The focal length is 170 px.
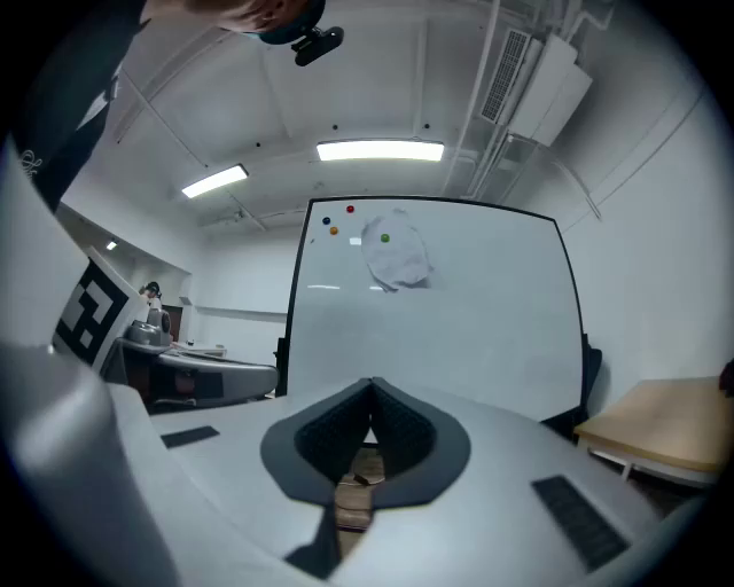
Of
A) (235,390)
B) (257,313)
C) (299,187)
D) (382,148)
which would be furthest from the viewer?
(257,313)

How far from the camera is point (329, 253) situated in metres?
0.619

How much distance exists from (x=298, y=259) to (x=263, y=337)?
265.2cm

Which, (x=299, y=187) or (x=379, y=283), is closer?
(x=379, y=283)

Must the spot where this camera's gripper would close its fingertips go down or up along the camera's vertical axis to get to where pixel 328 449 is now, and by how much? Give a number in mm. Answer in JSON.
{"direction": "down", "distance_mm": 19}

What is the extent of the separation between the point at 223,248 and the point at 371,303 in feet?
13.689

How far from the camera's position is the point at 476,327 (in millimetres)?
513

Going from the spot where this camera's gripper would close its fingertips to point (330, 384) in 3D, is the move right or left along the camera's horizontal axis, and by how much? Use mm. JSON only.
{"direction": "left", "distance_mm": 117}

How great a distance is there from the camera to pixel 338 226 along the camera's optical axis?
0.649 metres

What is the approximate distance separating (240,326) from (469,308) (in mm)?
3476

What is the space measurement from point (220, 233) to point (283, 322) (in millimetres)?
2716

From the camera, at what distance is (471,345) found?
0.499 meters

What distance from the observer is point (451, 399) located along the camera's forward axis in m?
0.459

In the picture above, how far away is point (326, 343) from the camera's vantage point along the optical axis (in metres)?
0.537

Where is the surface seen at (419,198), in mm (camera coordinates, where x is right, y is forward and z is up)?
(206, 663, 402)

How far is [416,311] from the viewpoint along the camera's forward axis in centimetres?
54.2

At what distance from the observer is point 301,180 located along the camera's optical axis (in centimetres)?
213.2

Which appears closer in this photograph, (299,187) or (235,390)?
(235,390)

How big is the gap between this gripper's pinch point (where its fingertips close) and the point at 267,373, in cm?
9.0

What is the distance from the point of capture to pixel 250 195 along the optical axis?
7.480ft

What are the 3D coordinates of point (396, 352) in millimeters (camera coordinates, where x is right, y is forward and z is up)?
(80, 513, -181)

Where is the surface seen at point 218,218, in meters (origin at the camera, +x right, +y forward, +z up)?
(-3.096, 2.688, 1.542)

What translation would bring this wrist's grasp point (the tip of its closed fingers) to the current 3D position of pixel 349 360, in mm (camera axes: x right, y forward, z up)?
(-59, 411, -155)

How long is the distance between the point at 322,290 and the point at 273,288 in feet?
8.580

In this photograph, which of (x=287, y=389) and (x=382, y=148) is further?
(x=382, y=148)

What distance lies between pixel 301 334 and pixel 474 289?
0.611 metres

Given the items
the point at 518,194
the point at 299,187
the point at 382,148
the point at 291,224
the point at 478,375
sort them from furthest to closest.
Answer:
the point at 291,224
the point at 299,187
the point at 518,194
the point at 382,148
the point at 478,375
